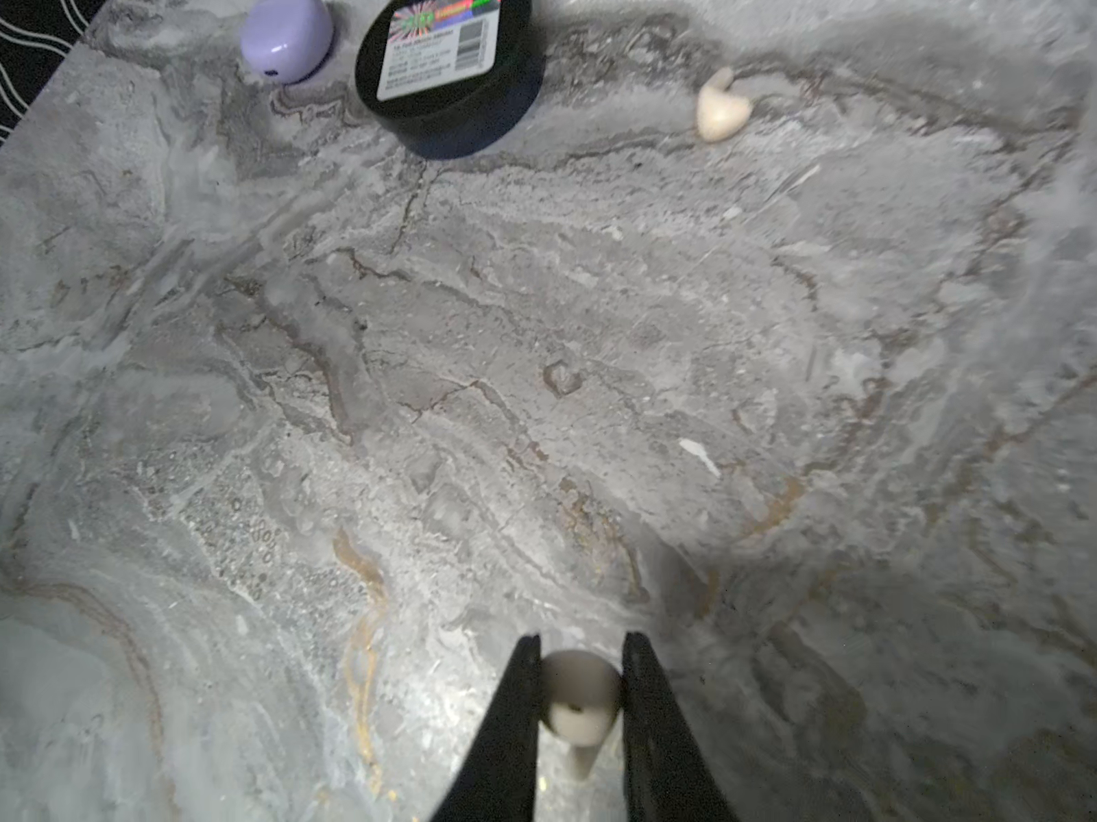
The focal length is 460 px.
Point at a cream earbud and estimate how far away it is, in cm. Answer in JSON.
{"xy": [722, 109], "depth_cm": 16.2}
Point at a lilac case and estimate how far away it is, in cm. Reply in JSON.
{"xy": [279, 38], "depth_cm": 23.2}
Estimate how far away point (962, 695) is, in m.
0.106
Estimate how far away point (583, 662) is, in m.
0.086
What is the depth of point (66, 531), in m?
0.196
